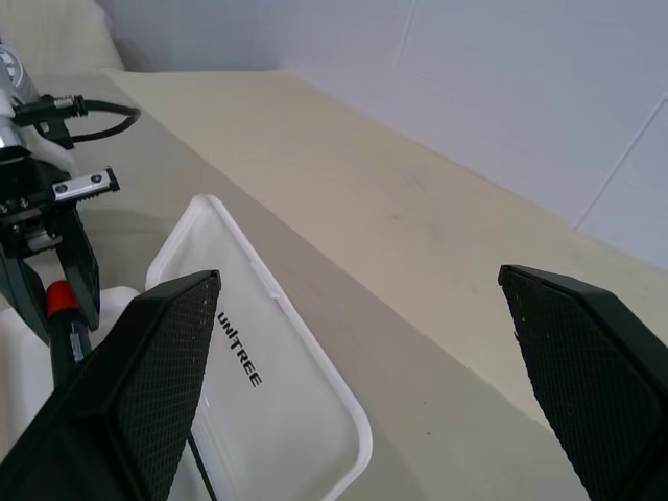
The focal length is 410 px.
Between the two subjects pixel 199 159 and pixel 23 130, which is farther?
pixel 199 159

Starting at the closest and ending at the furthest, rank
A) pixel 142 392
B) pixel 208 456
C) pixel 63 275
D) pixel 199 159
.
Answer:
pixel 142 392 < pixel 208 456 < pixel 63 275 < pixel 199 159

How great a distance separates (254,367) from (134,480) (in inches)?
6.02

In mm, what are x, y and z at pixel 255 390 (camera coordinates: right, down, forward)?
(-37, 72, 208)

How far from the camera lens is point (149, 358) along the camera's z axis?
6.4 cm

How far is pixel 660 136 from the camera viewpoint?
49.6 centimetres

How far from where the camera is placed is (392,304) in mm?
362

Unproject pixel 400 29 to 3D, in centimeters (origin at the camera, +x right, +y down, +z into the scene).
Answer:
(11.9, -36.4, 67.2)

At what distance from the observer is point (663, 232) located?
1.738ft

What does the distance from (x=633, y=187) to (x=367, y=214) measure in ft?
1.18

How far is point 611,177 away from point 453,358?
0.40 metres

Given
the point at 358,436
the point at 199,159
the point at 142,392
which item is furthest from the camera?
the point at 199,159

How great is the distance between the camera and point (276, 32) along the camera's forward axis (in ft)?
2.72

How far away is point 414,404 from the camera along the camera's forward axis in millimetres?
281

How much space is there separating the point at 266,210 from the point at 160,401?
14.82 inches

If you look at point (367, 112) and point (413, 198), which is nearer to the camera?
point (413, 198)

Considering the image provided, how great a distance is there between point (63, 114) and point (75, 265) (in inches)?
3.38

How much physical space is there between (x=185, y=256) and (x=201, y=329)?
0.620 ft

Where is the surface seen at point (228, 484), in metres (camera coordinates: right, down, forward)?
(-0.052, 0.121, 0.209)

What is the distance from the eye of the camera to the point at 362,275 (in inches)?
15.18

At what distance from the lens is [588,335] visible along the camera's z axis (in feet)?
0.23

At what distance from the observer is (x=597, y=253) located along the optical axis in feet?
1.76
